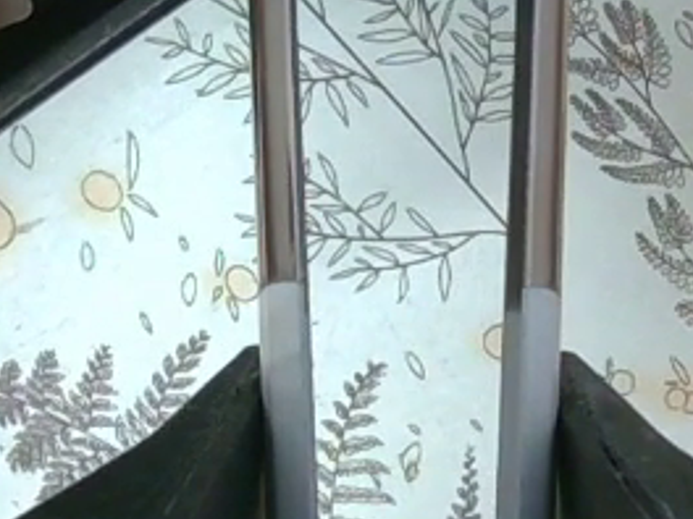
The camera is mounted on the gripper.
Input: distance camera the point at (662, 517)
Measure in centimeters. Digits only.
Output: 8.7
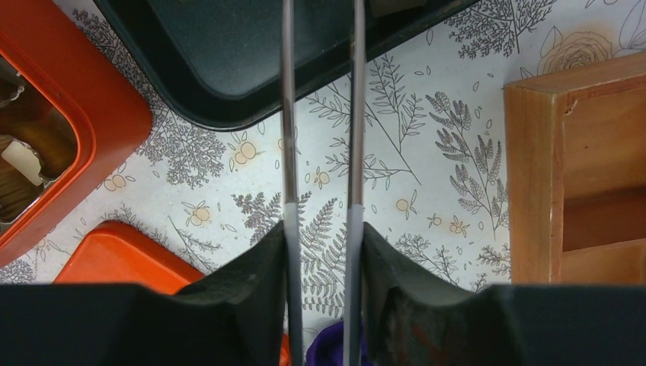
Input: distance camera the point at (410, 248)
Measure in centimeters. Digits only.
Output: 23.5
